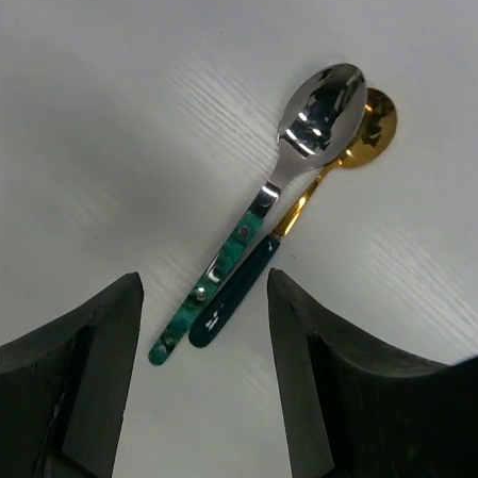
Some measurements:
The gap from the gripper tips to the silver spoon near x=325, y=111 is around 13.0 centimeters.
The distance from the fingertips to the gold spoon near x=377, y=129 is 14.9 centimeters.
